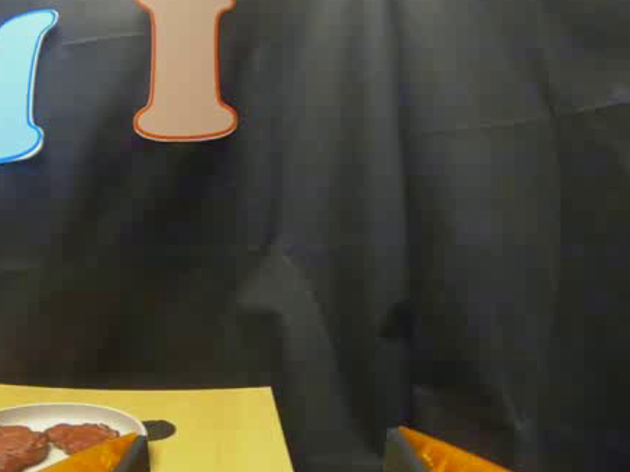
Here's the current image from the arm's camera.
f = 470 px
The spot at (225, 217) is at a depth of 70.0 cm.
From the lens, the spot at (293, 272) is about 70.8 cm away.
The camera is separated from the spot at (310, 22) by 70.3 cm.
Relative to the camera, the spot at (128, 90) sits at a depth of 64.3 cm.
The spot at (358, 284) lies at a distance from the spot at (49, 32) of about 66.9 cm.
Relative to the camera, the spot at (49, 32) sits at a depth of 61.1 cm.
